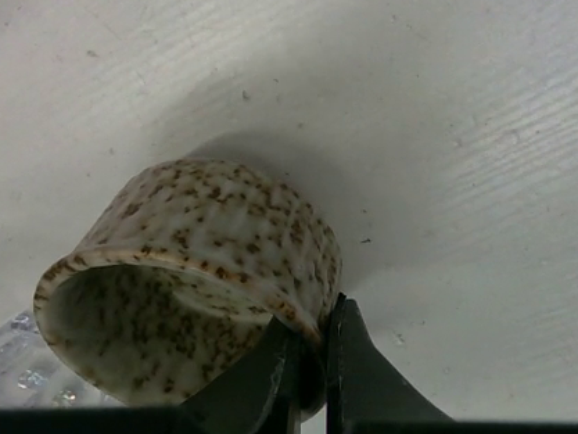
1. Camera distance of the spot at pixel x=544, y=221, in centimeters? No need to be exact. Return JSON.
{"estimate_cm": 15}
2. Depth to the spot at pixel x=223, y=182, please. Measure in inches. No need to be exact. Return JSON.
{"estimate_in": 5}
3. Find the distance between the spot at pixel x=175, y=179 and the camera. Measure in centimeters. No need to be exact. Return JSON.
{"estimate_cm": 13}
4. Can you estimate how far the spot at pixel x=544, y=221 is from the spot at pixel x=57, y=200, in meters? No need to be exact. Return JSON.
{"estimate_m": 0.15}
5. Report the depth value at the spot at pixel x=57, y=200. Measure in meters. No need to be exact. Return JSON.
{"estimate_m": 0.18}
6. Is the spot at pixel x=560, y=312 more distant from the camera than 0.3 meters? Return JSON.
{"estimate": false}
